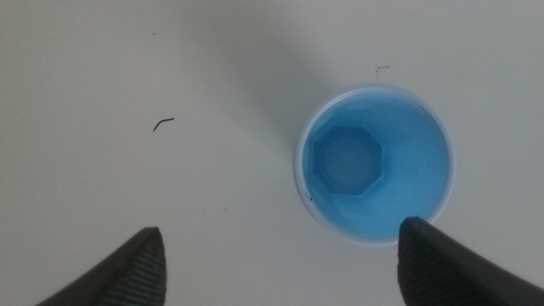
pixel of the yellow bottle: not visible
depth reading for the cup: 247 mm
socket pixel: no socket visible
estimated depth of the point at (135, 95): 259 mm
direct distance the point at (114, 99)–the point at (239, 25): 97 mm
